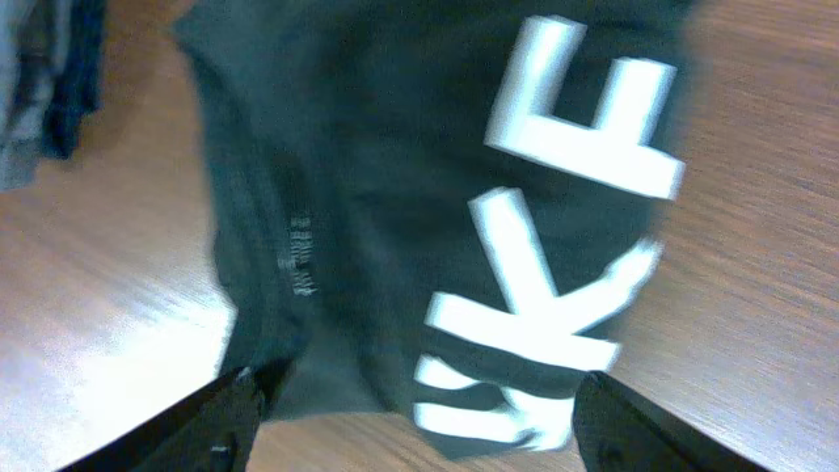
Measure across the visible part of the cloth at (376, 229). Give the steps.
Real size ≈ 18.5 cm
Endpoints: (218, 229), (650, 229)
Apparent size = 650 − 218 = 432 px
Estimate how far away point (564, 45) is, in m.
0.138
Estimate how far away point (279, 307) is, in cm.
20.2
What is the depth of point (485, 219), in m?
0.156
